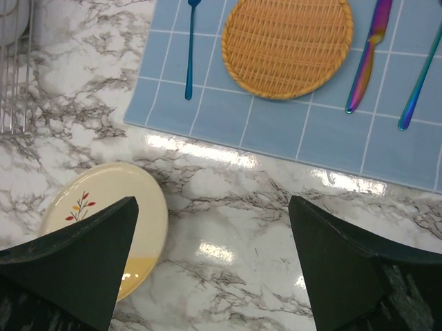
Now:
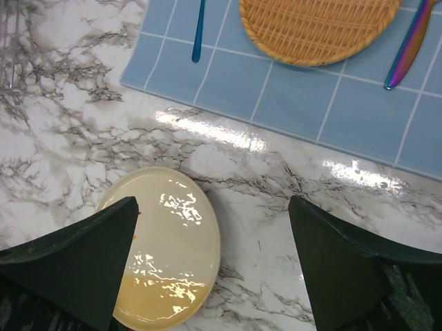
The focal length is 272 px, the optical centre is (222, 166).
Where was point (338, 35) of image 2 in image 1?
[304, 72]
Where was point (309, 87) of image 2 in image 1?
[285, 115]
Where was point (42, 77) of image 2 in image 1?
[51, 120]
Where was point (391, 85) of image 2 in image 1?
[351, 109]
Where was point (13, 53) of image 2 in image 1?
[23, 100]
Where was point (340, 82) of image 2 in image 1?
[310, 109]
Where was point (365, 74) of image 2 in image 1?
[329, 102]
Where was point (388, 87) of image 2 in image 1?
[348, 111]
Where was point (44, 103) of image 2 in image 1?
[54, 142]
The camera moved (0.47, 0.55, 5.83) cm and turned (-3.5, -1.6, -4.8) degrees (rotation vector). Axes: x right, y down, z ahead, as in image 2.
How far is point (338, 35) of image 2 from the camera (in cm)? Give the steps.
In image 1: (304, 72)
Lens distortion: small
Without the rotation = (304, 72) rotated by (3.5, 1.6, 4.8) degrees = (323, 60)
Parallax in y = 60 - 35 = 25 px
Pixels from centre = 60 - 166 = -106 px
Depth = (focal length * move down - pixels from centre * move ahead) / parallax = (272 * 0.55 - (-106) * 5.83) / 25 = (149.6 - (-617.98)) / 25 = 767.58 / 25 = 30.7 cm
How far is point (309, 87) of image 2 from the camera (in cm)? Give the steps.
In image 1: (285, 115)
Lens distortion: small
Without the rotation = (285, 115) rotated by (3.5, 1.6, 4.8) degrees = (299, 103)
Parallax in y = 103 - 87 = 16 px
Pixels from centre = 103 - 166 = -63 px
Depth = (focal length * move down - pixels from centre * move ahead) / parallax = (272 * 0.55 - (-63) * 5.83) / 16 = (149.6 - (-367.29)) / 16 = 516.89 / 16 = 32.3 cm
